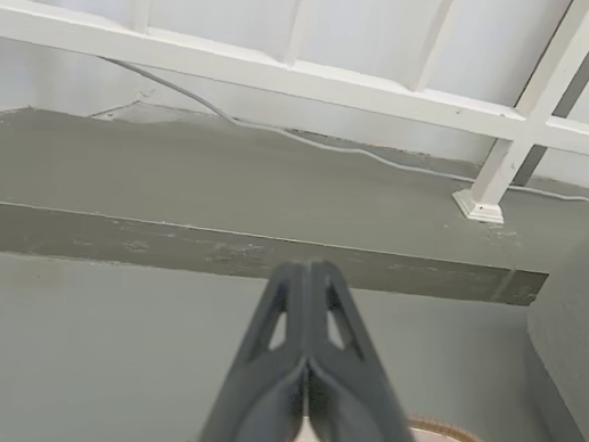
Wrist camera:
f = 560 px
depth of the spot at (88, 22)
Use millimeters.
Roughly 673 millimeters.
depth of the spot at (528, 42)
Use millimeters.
Roughly 1032 millimeters.
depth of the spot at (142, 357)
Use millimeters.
Roughly 610 millimeters.
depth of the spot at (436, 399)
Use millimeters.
Roughly 675 millimeters.
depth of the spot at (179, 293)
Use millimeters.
Roughly 701 millimeters.
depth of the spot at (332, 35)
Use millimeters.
Roughly 972 millimeters.
